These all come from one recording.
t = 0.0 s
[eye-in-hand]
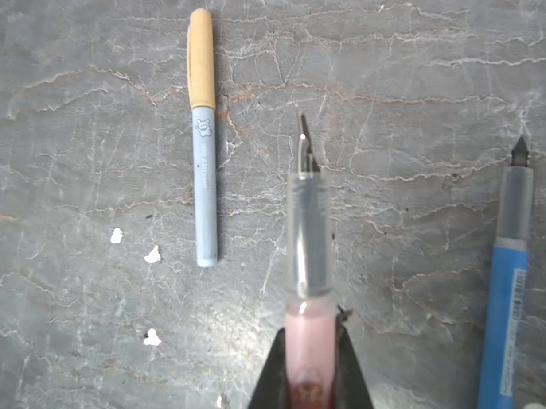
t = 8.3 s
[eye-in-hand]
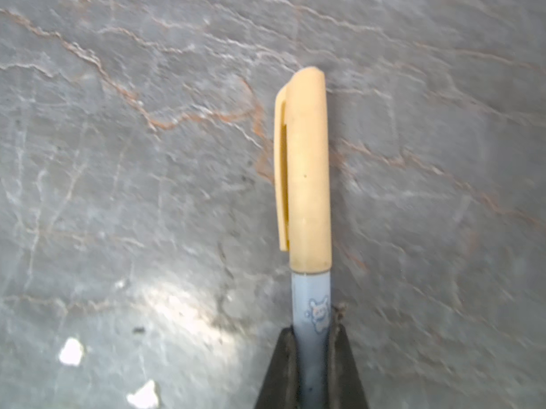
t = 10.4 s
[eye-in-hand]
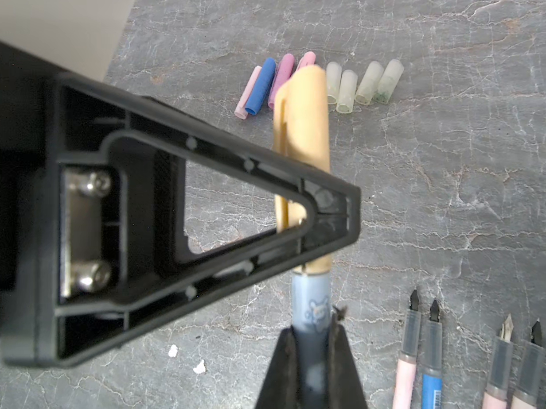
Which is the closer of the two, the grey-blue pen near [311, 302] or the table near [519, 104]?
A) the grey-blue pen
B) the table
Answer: A) the grey-blue pen
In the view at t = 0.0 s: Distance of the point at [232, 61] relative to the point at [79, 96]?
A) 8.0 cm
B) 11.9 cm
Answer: B) 11.9 cm
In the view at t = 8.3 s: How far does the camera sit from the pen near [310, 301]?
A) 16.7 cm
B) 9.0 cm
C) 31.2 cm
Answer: B) 9.0 cm
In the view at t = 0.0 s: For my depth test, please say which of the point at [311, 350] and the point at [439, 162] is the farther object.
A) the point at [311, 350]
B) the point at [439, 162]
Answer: B) the point at [439, 162]
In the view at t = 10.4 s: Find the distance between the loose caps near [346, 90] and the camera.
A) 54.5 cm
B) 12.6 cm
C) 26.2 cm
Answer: C) 26.2 cm
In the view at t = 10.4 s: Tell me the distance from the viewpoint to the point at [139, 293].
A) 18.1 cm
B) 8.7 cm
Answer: B) 8.7 cm
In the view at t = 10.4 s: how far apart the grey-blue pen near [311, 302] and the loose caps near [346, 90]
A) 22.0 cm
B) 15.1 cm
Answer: A) 22.0 cm
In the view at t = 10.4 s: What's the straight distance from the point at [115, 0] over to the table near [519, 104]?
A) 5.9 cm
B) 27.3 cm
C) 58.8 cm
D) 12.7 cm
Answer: B) 27.3 cm
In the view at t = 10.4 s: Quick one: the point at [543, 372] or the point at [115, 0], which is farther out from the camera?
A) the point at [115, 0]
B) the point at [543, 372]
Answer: B) the point at [543, 372]
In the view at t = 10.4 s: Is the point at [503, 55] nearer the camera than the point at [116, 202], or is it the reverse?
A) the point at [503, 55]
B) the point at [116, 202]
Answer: B) the point at [116, 202]
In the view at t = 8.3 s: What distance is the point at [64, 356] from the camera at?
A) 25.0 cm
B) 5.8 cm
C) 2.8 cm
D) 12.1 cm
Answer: D) 12.1 cm
